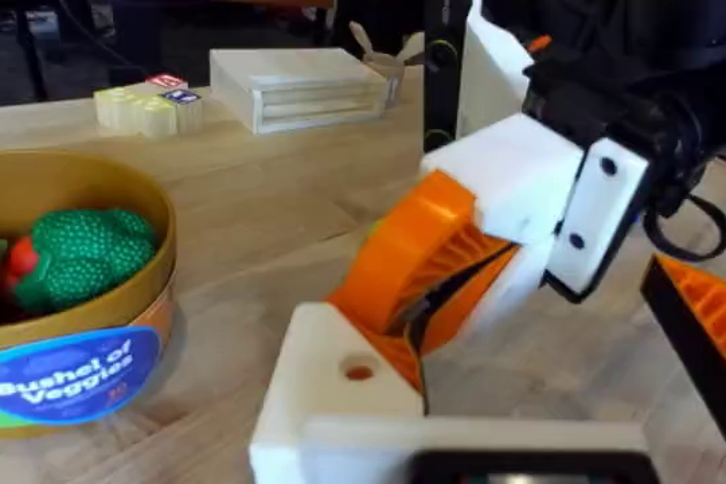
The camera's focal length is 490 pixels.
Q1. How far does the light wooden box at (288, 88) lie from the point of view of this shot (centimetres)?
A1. Approximately 56.3 cm.

